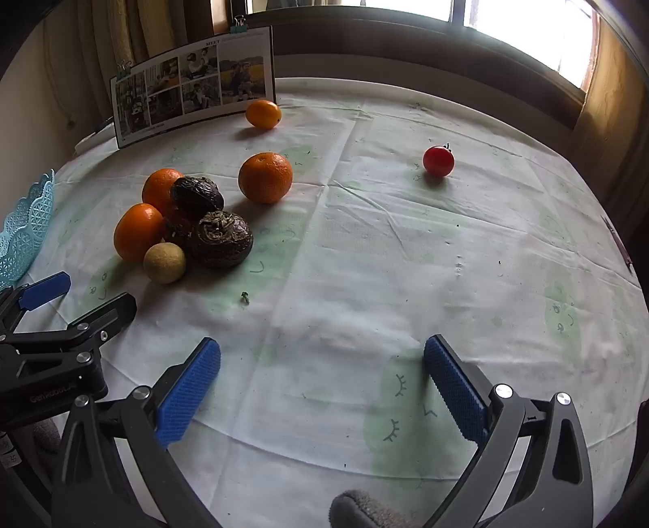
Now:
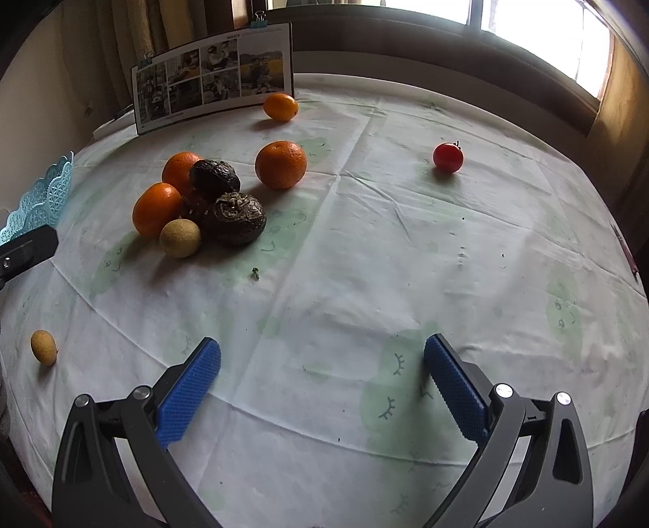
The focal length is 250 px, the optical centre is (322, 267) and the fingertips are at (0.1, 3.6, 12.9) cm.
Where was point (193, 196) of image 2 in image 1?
[176, 217]
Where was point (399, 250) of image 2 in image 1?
[394, 264]
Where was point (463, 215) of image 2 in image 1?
[458, 222]
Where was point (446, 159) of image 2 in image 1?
[437, 163]
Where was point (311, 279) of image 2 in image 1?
[304, 300]
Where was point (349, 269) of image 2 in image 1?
[343, 288]
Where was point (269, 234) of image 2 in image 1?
[257, 254]
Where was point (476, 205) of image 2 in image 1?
[470, 210]
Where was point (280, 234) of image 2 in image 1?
[269, 253]
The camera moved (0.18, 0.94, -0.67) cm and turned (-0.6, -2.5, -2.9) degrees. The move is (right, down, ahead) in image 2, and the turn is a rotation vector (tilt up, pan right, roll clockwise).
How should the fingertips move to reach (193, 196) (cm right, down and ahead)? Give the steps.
Match in image 1: (176, 217)
Lens distortion: too large to triangulate
Depth by eye: about 14.8 cm
Right of the camera: about -8.7 cm
Down from the camera: about -4.8 cm
From the fingertips = (right, down, depth) - fingertips = (-8.7, -4.8, 14.8) - (0.1, 3.6, 12.9) = (-8.8, -8.4, 1.9) cm
If I closed now, would that point be between the fingertips? no
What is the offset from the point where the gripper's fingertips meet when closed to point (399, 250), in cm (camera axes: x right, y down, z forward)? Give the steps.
Match in image 1: (394, 264)
Lens distortion: small
Without the rotation = (394, 264) rotated by (0.6, 2.5, 2.9) degrees = (406, 265)
Parallax in y = 265 - 250 = 15 px
Pixels from centre = 265 - 267 = -2 px
Depth = (focal length * move down - pixels from centre * move ahead) / parallax = (250 * 0.94 - (-2) * (-0.67)) / 15 = (235 - 1.34) / 15 = 233.66 / 15 = 15.6 cm
Right of the camera: about 5.0 cm
Down from the camera: about -1.1 cm
From the fingertips = (right, down, depth) - fingertips = (5.0, -1.1, 15.6) - (0.1, 3.6, 12.9) = (4.9, -4.7, 2.7) cm
If I closed now, would that point be between the fingertips? no
